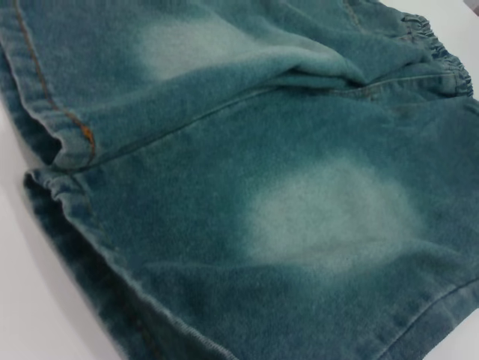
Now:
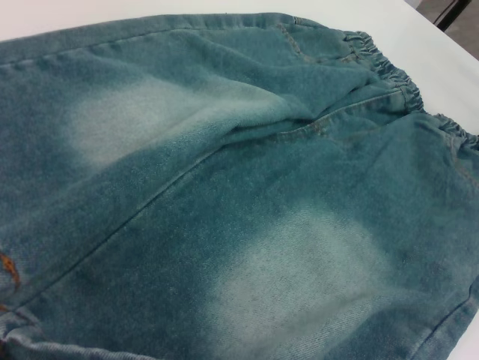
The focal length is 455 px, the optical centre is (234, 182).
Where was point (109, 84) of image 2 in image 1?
[179, 16]
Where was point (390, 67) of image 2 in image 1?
[444, 52]
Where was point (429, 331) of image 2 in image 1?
[454, 286]
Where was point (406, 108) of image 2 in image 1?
[456, 92]
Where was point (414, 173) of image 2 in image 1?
[457, 149]
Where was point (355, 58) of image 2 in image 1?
[411, 39]
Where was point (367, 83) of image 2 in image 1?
[421, 61]
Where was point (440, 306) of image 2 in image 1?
[469, 267]
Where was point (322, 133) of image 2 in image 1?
[373, 98]
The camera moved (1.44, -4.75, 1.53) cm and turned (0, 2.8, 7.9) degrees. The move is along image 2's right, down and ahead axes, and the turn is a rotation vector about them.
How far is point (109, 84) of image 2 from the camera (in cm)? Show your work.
Same point in image 1: (179, 16)
Lens distortion: small
Without the rotation = (179, 16) rotated by (0, -2.8, -7.9) degrees = (134, 25)
Disparity in y = 25 − 84 = -59 px
Pixels from centre = 25 − 182 = -157 px
Depth = (focal length × move down − pixels from centre × move ahead) ÷ disparity = (455 × (-4.75) − (-157) × 1.53) ÷ (-59) = (-2161.25 − (-240.21)) ÷ (-59) = -1921.04 ÷ (-59) = 32.6 cm
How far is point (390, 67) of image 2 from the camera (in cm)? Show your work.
Same point in image 1: (444, 52)
Lens distortion: small
Without the rotation = (444, 52) rotated by (0, -2.8, -7.9) degrees = (398, 29)
Disparity in y = 29 − 67 = -38 px
Pixels from centre = 29 − 182 = -153 px
Depth = (focal length × move down − pixels from centre × move ahead) ÷ disparity = (455 × (-4.75) − (-153) × 1.53) ÷ (-38) = (-2161.25 − (-234.09)) ÷ (-38) = -1927.16 ÷ (-38) = 50.7 cm
